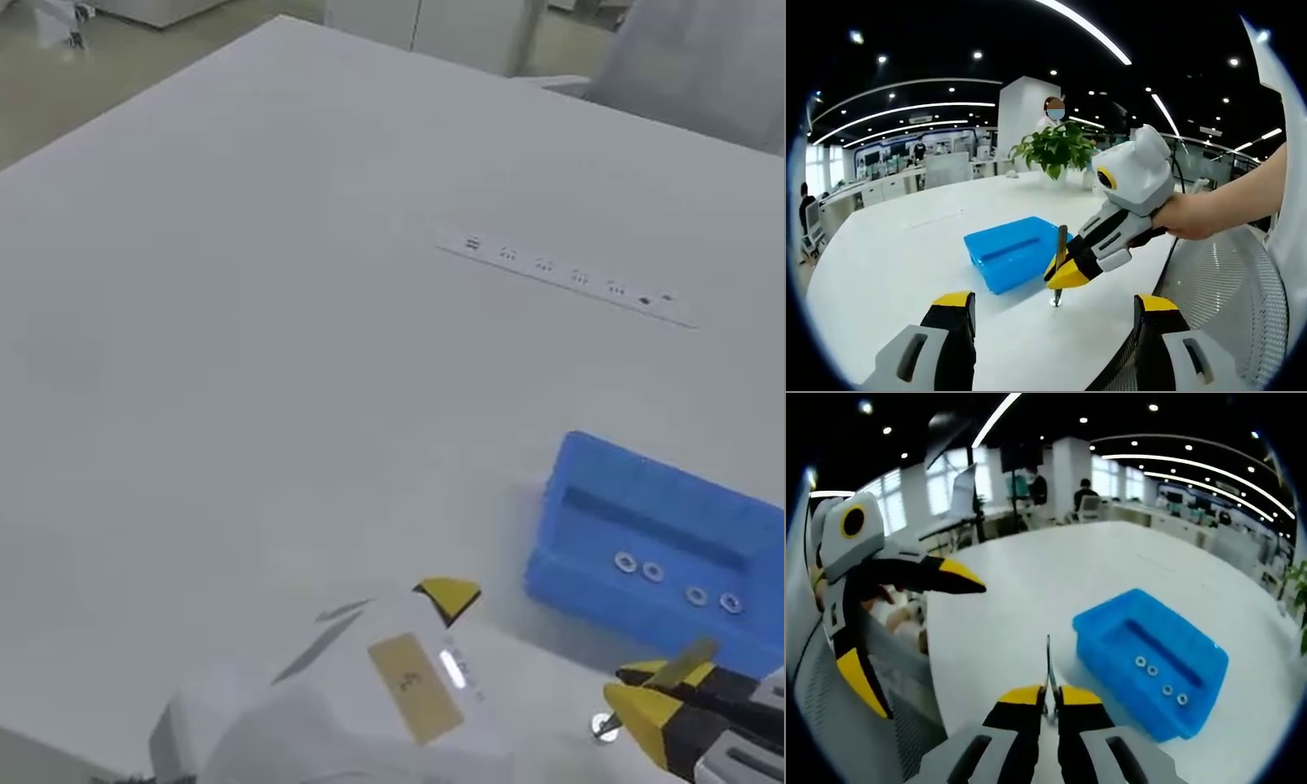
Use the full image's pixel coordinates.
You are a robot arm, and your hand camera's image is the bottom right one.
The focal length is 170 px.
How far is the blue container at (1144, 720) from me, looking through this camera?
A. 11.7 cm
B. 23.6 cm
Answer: A. 11.7 cm
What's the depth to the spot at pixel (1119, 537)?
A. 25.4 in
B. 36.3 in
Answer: A. 25.4 in
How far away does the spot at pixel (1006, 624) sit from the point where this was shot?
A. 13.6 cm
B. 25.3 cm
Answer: B. 25.3 cm
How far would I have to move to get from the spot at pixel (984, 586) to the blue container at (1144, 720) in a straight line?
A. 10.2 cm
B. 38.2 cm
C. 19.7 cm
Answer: C. 19.7 cm
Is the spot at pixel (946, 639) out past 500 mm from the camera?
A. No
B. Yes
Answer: A. No
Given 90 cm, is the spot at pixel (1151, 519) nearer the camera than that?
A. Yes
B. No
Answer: B. No
